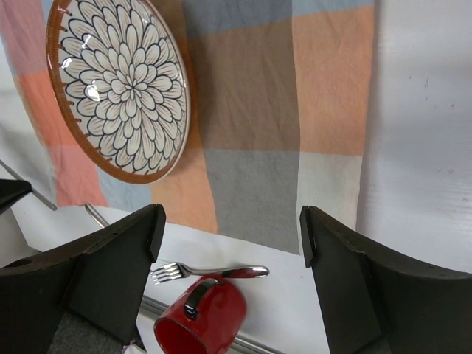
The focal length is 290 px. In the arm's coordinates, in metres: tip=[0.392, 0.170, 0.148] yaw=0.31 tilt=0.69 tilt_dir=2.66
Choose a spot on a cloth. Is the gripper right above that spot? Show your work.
Cloth: pixel (279, 69)
Spot straight below the gripper: (306, 151)
Gap right in the picture ≈ -0.028 m
Gap up in the picture ≈ 0.064 m
Picture right, in the arm's axes = (cos(yaw), sin(yaw)) = (cos(0.31), sin(0.31)) = (0.952, 0.305)
Picture up, in the arm's axes = (-sin(yaw), cos(yaw)) = (-0.305, 0.952)
Move = gap right * picture right + gap up * picture up = -0.028 * (0.952, 0.305) + 0.064 * (-0.305, 0.952) = (-0.046, 0.052) m
Target = tip + move = (0.392, 0.170) + (-0.046, 0.052) = (0.346, 0.222) m
Length of the move = sqrt((-0.046)^2 + 0.052^2) = 0.069 m
Lined up (within 0.02 m)? 0.069 >= 0.02, so no
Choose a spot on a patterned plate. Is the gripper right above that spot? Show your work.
Patterned plate: pixel (119, 77)
Spot straight below the gripper: (306, 151)
Gap right in the picture ≈ -0.218 m
Gap up in the picture ≈ 0.052 m
Picture right, in the arm's axes = (cos(yaw), sin(yaw)) = (cos(0.31), sin(0.31)) = (0.952, 0.305)
Picture up, in the arm's axes = (-sin(yaw), cos(yaw)) = (-0.305, 0.952)
Move = gap right * picture right + gap up * picture up = -0.218 * (0.952, 0.305) + 0.052 * (-0.305, 0.952) = (-0.223, -0.017) m
Target = tip + move = (0.392, 0.170) + (-0.223, -0.017) = (0.169, 0.153) m
Length of the move = sqrt((-0.223)^2 + (-0.017)^2) = 0.224 m
Lined up (within 0.02 m)? 0.224 >= 0.02, so no
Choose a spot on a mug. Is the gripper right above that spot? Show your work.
Mug: pixel (202, 324)
Spot straight below the gripper: (306, 151)
Gap right in the picture ≈ -0.083 m
Gap up in the picture ≈ -0.198 m
Picture right, in the arm's axes = (cos(yaw), sin(yaw)) = (cos(0.31), sin(0.31)) = (0.952, 0.305)
Picture up, in the arm's axes = (-sin(yaw), cos(yaw)) = (-0.305, 0.952)
Move = gap right * picture right + gap up * picture up = -0.083 * (0.952, 0.305) + (-0.198) * (-0.305, 0.952) = (-0.019, -0.214) m
Target = tip + move = (0.392, 0.170) + (-0.019, -0.214) = (0.373, -0.044) m
Length of the move = sqrt((-0.019)^2 + (-0.214)^2) = 0.215 m
Lined up (within 0.02 m)? 0.215 >= 0.02, so no
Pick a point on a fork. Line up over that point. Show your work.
Fork: pixel (169, 272)
Spot straight below the gripper: (306, 151)
Gap right in the picture ≈ -0.197 m
Gap up in the picture ≈ -0.227 m
Picture right, in the arm's axes = (cos(yaw), sin(yaw)) = (cos(0.31), sin(0.31)) = (0.952, 0.305)
Picture up, in the arm's axes = (-sin(yaw), cos(yaw)) = (-0.305, 0.952)
Move = gap right * picture right + gap up * picture up = -0.197 * (0.952, 0.305) + (-0.227) * (-0.305, 0.952) = (-0.118, -0.276) m
Target = tip + move = (0.392, 0.170) + (-0.118, -0.276) = (0.274, -0.106) m
Length of the move = sqrt((-0.118)^2 + (-0.276)^2) = 0.300 m
Lined up already (within 0.02 m)? 0.300 >= 0.02, so no
